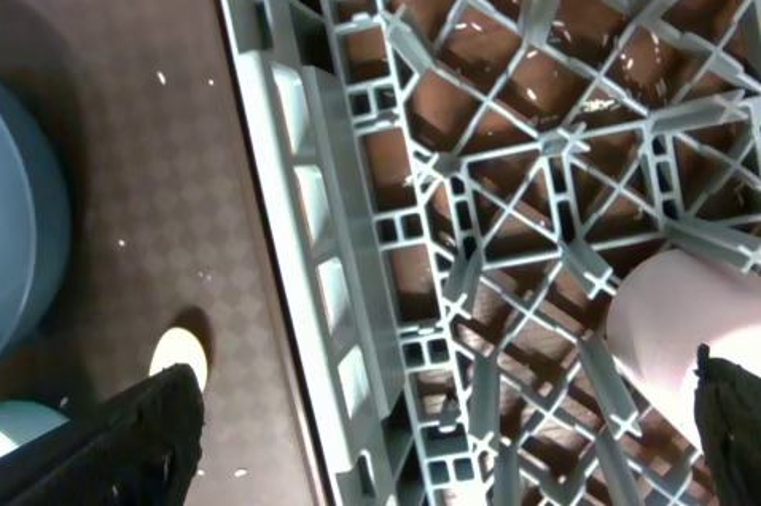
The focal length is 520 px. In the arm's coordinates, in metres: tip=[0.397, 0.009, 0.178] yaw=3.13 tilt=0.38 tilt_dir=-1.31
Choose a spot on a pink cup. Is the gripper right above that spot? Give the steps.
Pink cup: at (729, 333)
Going straight down, the gripper lands at: (474, 271)
Error right in the picture ≈ 0.087 m
Error up in the picture ≈ -0.008 m
Picture right, in the arm's axes = (cos(yaw), sin(yaw)) = (cos(3.13), sin(3.13)) = (-1.000, 0.012)
Picture up, in the arm's axes = (-sin(yaw), cos(yaw)) = (-0.012, -1.000)
Move = error right · picture right + error up · picture up = 0.087 · (-1.000, 0.012) + (-0.008) · (-0.012, -1.000) = (-0.087, 0.009) m
Target = tip + move = (0.397, 0.009) + (-0.087, 0.009) = (0.310, 0.018) m
Distance to move = √((-0.087)² + 0.009²) = 0.087 m
Lined up (within 0.02 m)? 0.087 ≥ 0.02, so no
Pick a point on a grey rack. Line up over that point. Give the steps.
Grey rack: at (570, 142)
Going straight down, the gripper lands at: (474, 271)
Error right in the picture ≈ 0.045 m
Error up in the picture ≈ 0.061 m
Picture right, in the arm's axes = (cos(yaw), sin(yaw)) = (cos(3.13), sin(3.13)) = (-1.000, 0.012)
Picture up, in the arm's axes = (-sin(yaw), cos(yaw)) = (-0.012, -1.000)
Move = error right · picture right + error up · picture up = 0.045 · (-1.000, 0.012) + 0.061 · (-0.012, -1.000) = (-0.046, -0.060) m
Target = tip + move = (0.397, 0.009) + (-0.046, -0.060) = (0.351, -0.051) m
Distance to move = √((-0.046)² + (-0.060)²) = 0.076 m
Already lined up (within 0.02 m)? 0.076 ≥ 0.02, so no
